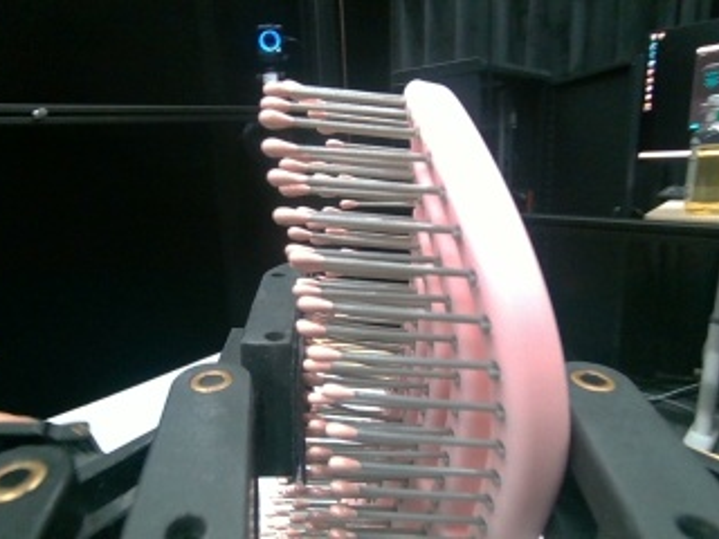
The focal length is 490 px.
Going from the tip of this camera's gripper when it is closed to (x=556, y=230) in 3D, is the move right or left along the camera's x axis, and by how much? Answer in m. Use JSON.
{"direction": "right", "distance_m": 0.431}

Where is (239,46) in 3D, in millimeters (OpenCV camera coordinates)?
(-322, -597, 1284)

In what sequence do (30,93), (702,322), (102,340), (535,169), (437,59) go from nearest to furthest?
1. (30,93)
2. (102,340)
3. (702,322)
4. (535,169)
5. (437,59)

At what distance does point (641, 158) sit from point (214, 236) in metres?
1.22

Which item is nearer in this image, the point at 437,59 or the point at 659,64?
the point at 659,64

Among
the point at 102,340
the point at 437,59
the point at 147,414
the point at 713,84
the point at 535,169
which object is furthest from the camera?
the point at 437,59

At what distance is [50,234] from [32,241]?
38 mm

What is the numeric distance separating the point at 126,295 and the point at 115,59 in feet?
1.80

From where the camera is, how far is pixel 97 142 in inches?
42.01

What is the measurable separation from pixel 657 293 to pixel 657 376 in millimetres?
336

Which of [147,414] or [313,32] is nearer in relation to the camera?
[147,414]

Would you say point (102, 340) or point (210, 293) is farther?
point (210, 293)

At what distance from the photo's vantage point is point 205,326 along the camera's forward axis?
53.19 inches

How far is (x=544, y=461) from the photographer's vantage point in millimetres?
63

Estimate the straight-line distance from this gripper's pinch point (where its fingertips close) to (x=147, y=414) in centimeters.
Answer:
46.9

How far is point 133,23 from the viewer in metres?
1.09

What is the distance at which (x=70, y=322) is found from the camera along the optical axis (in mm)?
1093

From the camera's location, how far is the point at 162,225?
1217mm

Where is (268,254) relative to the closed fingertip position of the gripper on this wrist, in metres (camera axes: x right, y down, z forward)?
(-0.278, -0.050, 1.348)

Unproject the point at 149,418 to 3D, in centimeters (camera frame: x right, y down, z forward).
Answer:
(-21.7, 15.4, 49.2)

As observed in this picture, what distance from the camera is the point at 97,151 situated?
1070 mm

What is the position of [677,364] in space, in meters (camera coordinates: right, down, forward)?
(0.973, 0.293, 1.543)

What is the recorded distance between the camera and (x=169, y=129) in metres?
1.18

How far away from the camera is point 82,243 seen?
108.2 centimetres

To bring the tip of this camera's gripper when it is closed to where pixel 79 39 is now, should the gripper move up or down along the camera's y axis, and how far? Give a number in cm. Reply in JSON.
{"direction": "up", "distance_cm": 50.2}

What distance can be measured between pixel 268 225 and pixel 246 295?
0.712ft

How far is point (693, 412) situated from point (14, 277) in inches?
79.04
